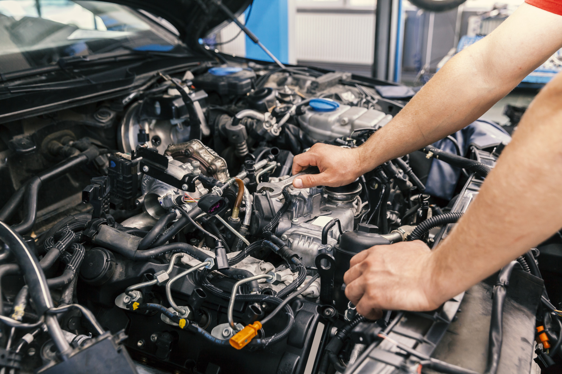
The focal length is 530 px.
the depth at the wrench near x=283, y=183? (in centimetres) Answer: Roughly 94 cm.
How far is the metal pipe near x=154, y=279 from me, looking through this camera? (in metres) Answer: Maybe 0.78 m.
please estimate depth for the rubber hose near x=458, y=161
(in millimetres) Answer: The rubber hose near x=458, y=161 sits about 989 mm away.
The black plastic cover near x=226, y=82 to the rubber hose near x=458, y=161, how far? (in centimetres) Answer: Straight line: 55 cm.
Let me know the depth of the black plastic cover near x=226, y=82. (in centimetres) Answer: Roughly 123 cm from the viewpoint.
